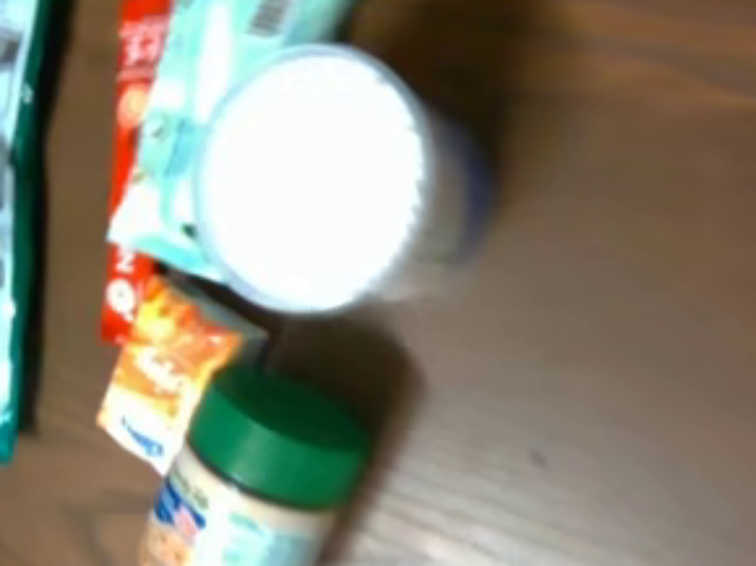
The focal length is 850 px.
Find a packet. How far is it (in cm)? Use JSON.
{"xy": [191, 335], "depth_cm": 34.2}
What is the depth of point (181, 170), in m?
0.340
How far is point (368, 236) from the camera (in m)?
0.247
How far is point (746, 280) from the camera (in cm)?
26.8
